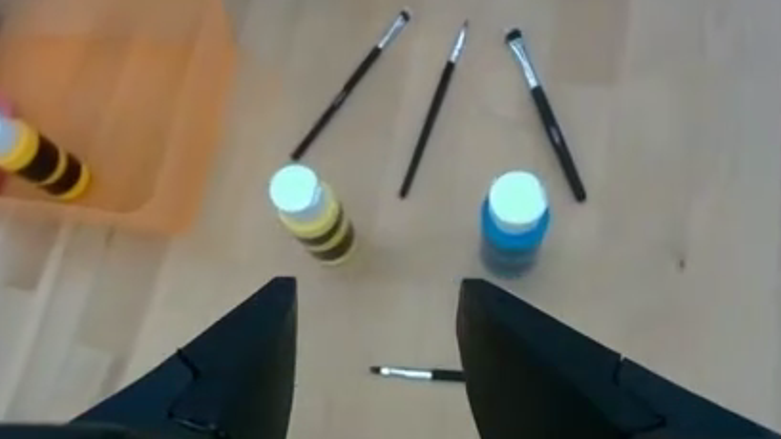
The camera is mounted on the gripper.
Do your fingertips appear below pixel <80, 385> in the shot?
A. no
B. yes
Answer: A.
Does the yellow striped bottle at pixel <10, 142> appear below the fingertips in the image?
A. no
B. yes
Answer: A.
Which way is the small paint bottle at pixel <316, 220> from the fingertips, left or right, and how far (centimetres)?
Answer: left 1.3 centimetres
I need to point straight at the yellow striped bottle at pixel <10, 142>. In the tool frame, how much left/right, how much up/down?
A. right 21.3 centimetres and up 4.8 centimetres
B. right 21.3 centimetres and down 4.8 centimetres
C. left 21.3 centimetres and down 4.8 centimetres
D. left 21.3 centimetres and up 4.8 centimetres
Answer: C.
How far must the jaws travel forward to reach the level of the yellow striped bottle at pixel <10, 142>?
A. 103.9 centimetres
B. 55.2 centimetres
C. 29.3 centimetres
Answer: C.
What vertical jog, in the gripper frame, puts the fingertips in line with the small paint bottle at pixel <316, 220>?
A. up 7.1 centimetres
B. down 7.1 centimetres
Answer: B.
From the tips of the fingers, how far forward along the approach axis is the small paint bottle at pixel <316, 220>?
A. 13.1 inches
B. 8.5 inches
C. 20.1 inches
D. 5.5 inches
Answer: B.
